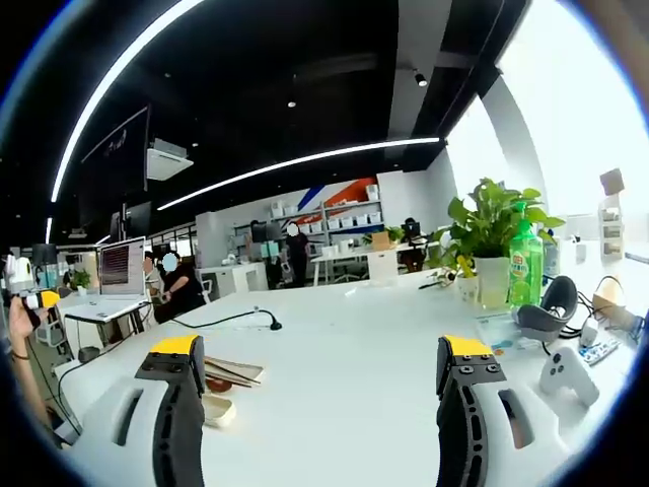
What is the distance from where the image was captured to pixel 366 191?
516.1 cm

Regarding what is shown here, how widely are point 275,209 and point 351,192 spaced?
6.642 feet

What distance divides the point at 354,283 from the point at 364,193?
441.7 cm

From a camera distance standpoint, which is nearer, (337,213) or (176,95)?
(176,95)

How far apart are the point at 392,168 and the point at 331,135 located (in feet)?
7.063

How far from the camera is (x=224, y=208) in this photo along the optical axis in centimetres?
578.9

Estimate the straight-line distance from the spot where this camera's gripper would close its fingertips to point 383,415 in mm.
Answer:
209

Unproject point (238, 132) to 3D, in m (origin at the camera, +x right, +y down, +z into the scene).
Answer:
(-1.353, -1.801, 2.981)

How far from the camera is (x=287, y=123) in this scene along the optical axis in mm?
3047

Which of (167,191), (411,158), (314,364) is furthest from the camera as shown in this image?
(411,158)

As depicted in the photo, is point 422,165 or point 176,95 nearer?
point 176,95

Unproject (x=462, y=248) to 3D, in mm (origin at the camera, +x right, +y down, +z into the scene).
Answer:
(427, 17, 546)

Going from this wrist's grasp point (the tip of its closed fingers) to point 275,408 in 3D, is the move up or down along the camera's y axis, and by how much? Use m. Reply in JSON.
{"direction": "down", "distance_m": 0.200}

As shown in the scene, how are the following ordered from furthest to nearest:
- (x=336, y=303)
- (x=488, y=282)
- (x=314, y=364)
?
(x=336, y=303) > (x=488, y=282) > (x=314, y=364)

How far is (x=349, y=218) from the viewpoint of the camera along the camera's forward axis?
5.126 m

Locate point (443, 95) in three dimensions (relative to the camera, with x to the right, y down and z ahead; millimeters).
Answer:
(1864, -2245, 2301)

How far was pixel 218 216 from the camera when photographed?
18.918 ft

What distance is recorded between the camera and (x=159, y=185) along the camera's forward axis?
3.663 metres

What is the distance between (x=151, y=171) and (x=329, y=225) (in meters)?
4.042

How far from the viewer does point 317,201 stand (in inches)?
213.87

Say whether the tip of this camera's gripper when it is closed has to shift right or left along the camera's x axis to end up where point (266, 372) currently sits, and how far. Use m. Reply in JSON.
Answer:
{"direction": "left", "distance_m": 0.122}

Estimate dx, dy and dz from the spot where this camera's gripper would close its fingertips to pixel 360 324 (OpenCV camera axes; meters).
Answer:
(0.096, 0.171, 0.430)

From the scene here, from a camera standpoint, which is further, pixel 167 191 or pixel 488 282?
pixel 167 191

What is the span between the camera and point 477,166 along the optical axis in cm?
254.0

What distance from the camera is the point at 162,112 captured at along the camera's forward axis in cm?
182.3

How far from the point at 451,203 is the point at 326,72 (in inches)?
94.04

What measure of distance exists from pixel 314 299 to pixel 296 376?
54.9cm
